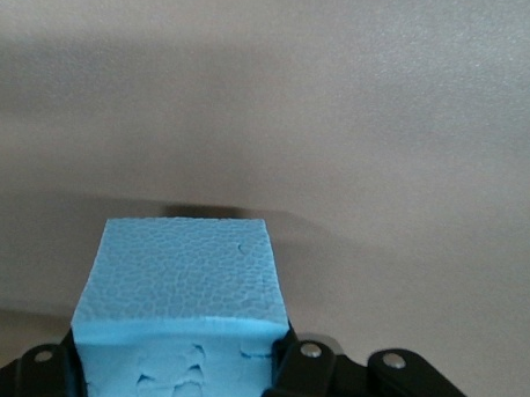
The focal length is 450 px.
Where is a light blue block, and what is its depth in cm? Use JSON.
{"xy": [181, 315], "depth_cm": 12.1}
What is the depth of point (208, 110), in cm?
18.4
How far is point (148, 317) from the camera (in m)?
0.121
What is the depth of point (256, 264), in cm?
14.3
